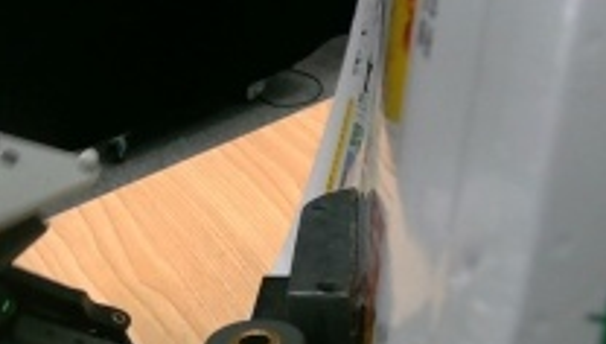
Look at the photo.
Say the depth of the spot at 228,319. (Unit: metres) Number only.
0.32
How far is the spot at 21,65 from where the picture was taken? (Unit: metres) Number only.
1.26
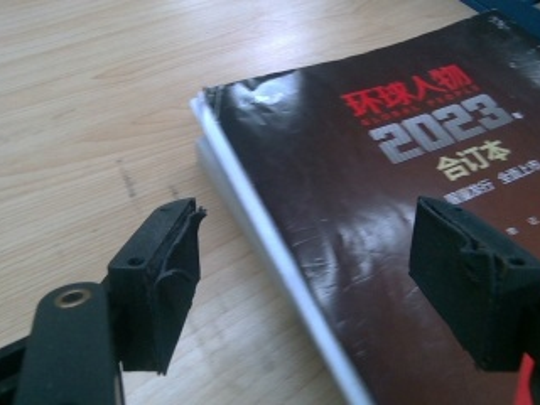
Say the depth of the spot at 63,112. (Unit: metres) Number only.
0.23
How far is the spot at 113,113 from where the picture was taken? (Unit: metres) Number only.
0.23
